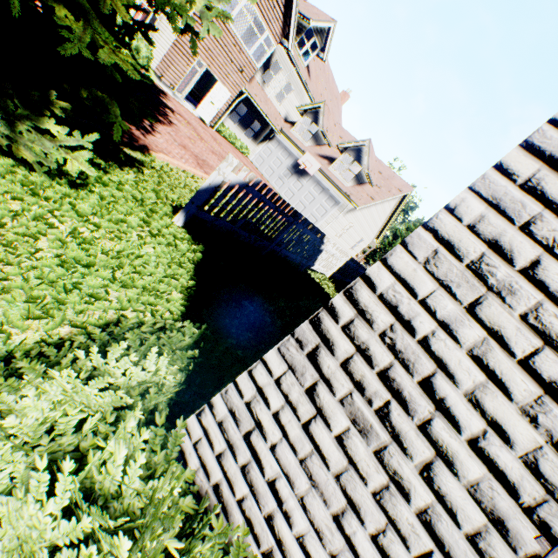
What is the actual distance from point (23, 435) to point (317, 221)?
791 inches

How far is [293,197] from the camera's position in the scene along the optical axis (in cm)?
2148

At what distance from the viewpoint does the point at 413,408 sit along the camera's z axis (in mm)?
1198

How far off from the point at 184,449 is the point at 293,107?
25.8 m

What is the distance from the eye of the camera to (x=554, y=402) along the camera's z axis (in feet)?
3.30

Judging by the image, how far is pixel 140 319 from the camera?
2.74m

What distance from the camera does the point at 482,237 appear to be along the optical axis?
1.16 m

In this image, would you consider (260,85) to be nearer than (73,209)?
No

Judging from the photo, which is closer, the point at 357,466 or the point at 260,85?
the point at 357,466

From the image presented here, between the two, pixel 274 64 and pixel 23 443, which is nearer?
pixel 23 443

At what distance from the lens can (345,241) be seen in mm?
24219

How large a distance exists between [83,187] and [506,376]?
15.8 feet

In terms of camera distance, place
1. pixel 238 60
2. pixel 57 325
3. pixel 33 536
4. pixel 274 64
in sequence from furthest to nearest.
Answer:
pixel 274 64, pixel 238 60, pixel 57 325, pixel 33 536

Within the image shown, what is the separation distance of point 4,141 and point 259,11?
1781 cm

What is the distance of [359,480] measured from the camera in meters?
1.26

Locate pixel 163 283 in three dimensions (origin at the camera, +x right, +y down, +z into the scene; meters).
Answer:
(-1.42, 0.06, 3.42)

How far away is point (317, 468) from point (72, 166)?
383 centimetres

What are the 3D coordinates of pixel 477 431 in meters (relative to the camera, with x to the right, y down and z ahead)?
(0.78, 0.60, 1.09)

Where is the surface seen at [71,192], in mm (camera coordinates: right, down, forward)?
(-2574, -1074, 3453)

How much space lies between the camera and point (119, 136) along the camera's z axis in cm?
462

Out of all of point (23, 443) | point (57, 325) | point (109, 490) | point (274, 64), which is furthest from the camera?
point (274, 64)

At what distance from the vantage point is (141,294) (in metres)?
2.91

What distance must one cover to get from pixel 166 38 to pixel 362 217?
649 inches
